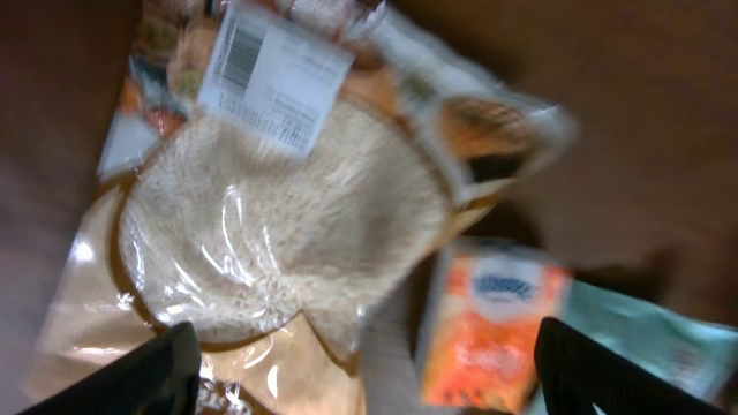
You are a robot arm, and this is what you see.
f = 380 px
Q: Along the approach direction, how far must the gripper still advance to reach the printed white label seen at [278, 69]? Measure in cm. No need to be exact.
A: 7 cm
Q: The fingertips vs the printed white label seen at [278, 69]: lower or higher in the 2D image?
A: lower
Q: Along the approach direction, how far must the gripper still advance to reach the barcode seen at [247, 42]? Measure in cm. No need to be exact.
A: 8 cm
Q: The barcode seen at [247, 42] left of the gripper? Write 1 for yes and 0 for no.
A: 1
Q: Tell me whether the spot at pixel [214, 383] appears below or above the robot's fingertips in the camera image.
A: below
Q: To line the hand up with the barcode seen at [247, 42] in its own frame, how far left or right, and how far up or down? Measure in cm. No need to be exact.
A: left by 4 cm, up by 7 cm
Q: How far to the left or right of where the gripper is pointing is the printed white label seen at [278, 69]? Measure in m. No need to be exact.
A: left by 0.03 m
